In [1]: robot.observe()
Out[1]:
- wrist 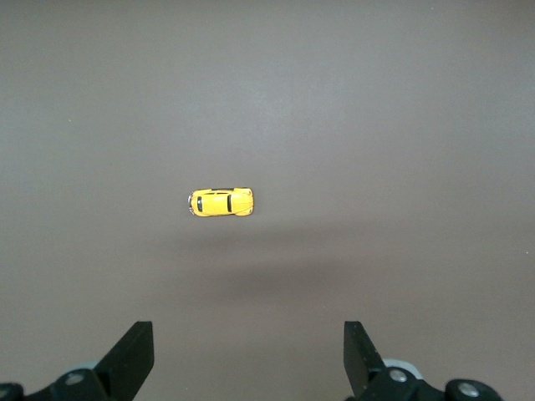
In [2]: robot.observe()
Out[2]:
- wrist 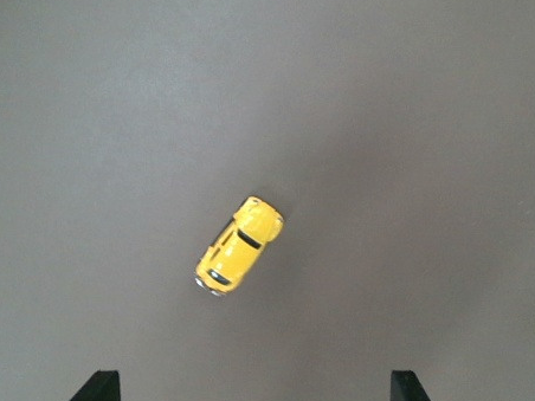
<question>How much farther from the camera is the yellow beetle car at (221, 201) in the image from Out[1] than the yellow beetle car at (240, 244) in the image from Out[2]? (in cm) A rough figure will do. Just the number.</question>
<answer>8</answer>
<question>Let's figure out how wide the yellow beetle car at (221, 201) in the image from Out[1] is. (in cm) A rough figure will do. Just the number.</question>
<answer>4</answer>
